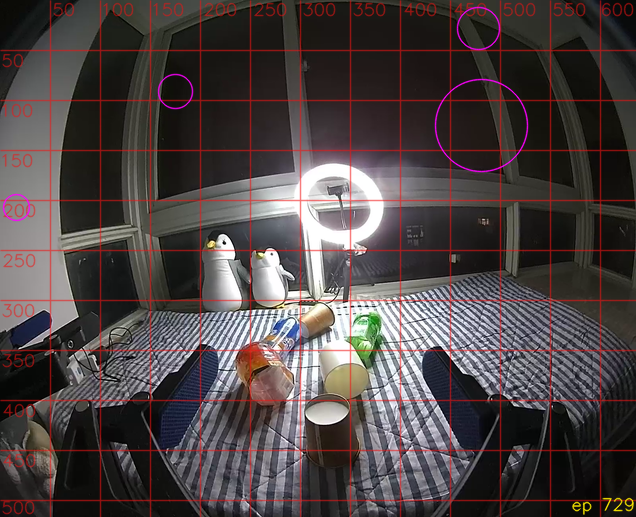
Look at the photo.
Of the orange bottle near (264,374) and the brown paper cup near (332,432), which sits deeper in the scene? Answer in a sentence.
Comparing the brown paper cup near (332,432) and the orange bottle near (264,374), the more distant object is the orange bottle.
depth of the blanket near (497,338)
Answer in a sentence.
The blanket near (497,338) appears at a camera distance of 0.445 m.
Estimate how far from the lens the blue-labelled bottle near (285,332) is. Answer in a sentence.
The image puts the blue-labelled bottle near (285,332) at a depth of 0.518 m.
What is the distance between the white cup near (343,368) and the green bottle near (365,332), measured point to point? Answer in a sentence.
From the white cup near (343,368) to the green bottle near (365,332) it is 0.138 m.
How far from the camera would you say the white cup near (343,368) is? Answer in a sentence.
The image puts the white cup near (343,368) at a depth of 0.358 m.
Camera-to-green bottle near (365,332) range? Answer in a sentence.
The scene depth at the green bottle near (365,332) is 0.481 m.
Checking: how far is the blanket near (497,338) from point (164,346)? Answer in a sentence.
Between the blanket near (497,338) and point (164,346), the distance is 0.854 m.
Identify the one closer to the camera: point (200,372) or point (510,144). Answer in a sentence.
Of point (200,372) and point (510,144), the shallower in depth is point (200,372).
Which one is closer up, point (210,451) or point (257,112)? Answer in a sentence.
Out of point (210,451) and point (257,112), closest to the camera is point (210,451).
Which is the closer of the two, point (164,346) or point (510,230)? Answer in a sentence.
Of point (164,346) and point (510,230), the lower depth value goes to point (164,346).
